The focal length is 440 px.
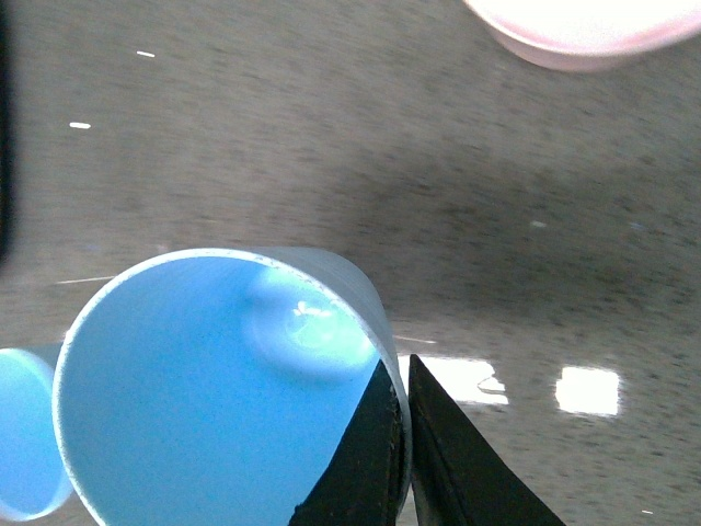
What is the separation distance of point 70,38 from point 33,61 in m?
0.037

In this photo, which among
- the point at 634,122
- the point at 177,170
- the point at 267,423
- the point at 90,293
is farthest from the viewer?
the point at 90,293

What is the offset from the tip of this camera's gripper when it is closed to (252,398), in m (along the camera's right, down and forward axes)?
(-0.044, 0.025, 0.057)

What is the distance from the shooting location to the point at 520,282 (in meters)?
0.198

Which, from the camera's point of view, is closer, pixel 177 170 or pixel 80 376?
pixel 80 376

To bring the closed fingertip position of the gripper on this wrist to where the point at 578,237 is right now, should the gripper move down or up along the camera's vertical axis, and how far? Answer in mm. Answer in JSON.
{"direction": "up", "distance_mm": 36}

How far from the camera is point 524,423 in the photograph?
0.655 feet

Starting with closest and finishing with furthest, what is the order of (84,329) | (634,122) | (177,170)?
(84,329)
(634,122)
(177,170)

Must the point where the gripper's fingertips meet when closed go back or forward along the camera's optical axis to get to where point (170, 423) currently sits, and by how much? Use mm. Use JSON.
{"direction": "forward", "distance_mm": 20}

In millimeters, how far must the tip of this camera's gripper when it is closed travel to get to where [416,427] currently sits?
21

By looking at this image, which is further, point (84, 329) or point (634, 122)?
point (634, 122)

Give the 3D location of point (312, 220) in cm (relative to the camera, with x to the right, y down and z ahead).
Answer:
(-2.0, -2.5, 23.1)

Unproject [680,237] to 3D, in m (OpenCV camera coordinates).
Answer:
(0.135, -0.013, 0.177)

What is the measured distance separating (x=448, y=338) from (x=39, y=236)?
28.4cm

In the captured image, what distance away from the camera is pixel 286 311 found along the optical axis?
0.188 metres

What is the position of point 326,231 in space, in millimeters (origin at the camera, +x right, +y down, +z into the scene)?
(-13, -19, 229)

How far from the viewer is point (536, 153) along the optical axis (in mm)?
193

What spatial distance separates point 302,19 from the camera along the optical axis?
0.228 meters

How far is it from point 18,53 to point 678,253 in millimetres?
408

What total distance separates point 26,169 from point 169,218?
0.424ft

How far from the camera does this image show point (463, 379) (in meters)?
0.208

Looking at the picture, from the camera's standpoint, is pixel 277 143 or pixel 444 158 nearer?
pixel 444 158

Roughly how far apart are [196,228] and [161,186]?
0.119ft

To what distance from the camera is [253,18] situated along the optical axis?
238 mm

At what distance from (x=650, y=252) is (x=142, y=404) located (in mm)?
197

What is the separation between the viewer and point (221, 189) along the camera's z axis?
0.249 metres

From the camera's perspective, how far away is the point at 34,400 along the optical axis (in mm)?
215
